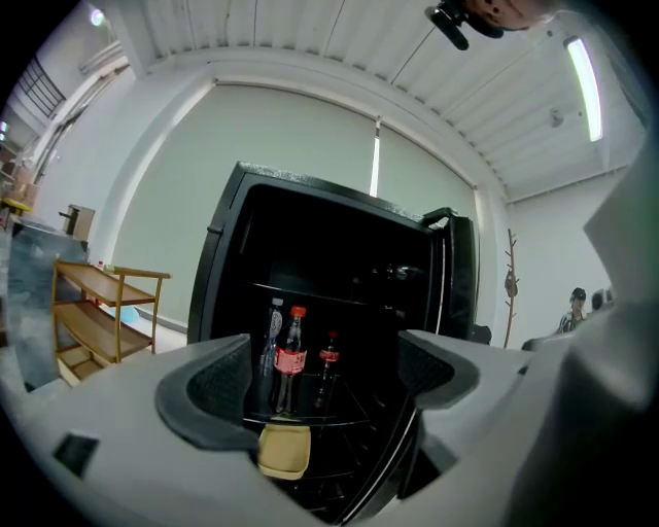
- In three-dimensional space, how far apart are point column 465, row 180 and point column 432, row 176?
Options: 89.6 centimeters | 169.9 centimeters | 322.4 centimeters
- 89.6 centimeters
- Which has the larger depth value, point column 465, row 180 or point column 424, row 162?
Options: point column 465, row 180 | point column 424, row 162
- point column 465, row 180
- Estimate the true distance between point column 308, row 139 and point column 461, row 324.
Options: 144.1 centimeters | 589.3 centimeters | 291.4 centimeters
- 144.1 centimeters
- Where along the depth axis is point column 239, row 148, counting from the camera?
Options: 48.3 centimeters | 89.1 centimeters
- 89.1 centimeters
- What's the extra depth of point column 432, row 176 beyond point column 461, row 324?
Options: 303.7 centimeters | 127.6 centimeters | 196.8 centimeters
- 127.6 centimeters
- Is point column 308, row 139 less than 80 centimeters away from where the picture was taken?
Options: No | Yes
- No
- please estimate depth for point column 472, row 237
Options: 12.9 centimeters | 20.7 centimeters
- 20.7 centimeters
